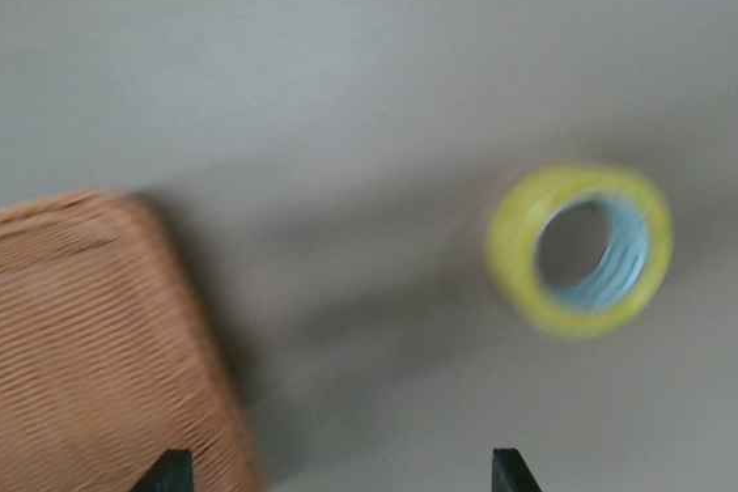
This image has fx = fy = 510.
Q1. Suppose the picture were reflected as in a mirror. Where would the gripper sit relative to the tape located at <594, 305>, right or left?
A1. right

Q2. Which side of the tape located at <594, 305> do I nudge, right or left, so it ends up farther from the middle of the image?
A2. left

